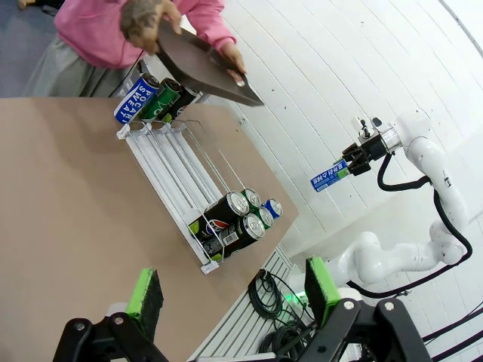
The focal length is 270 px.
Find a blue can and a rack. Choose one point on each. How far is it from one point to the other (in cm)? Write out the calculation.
Blue can: pixel (272, 205), depth ≈ 66.9 cm
Rack: pixel (183, 175), depth ≈ 68.7 cm
Offset across the image ≈ 23.6 cm
Depth offset = 68.7 - 66.9 = 1.8 cm
Total distance = √(offset across the image² + depth offset²) = √(23.6² + 1.8²) = 23.7 cm
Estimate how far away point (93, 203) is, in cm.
44.4
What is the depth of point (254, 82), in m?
2.143
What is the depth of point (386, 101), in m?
1.763
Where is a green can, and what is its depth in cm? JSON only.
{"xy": [170, 88], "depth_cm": 62.9}
